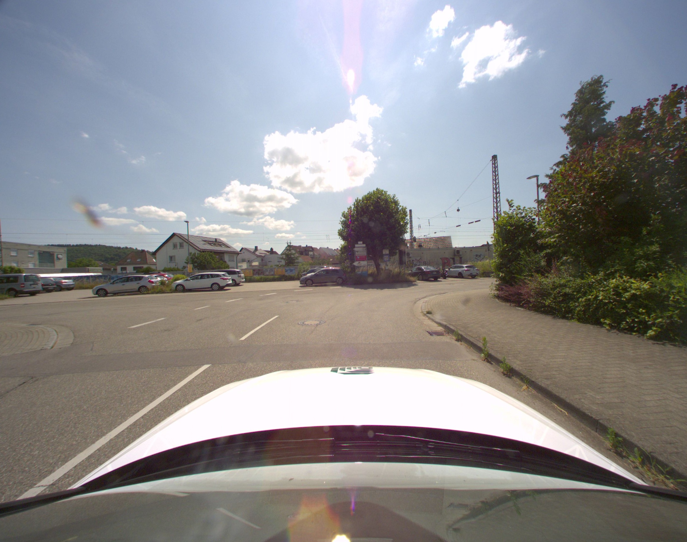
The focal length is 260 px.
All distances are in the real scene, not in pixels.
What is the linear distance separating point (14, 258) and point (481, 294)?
98038 mm

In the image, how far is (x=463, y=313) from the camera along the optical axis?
25.9 ft

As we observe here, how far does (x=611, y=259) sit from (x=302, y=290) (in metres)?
16.7

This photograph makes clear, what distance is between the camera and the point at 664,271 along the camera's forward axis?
4395 millimetres

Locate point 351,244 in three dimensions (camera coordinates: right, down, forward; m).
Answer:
(0.32, -2.34, 24.48)

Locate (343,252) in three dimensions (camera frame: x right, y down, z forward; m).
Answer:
(-0.51, -1.68, 26.22)

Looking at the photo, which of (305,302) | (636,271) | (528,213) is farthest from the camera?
(305,302)

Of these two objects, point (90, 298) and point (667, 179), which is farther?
point (90, 298)

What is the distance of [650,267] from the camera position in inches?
188

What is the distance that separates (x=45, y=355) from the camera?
5.82 meters

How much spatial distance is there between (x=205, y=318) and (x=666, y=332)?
11574 millimetres

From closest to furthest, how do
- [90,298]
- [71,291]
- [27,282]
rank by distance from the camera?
[90,298]
[27,282]
[71,291]

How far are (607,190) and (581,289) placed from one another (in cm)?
286

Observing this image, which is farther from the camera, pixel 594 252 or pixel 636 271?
pixel 594 252

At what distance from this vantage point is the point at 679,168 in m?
5.35

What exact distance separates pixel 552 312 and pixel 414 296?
7.56m

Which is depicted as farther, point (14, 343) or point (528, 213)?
point (528, 213)

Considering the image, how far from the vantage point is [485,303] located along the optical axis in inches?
371

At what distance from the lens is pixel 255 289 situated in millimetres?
21204

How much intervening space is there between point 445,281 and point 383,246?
6667 mm

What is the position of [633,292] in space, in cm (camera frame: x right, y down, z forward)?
(514, 41, 463)

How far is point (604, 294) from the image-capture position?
519 centimetres

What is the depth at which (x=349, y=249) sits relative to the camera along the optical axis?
26158 millimetres
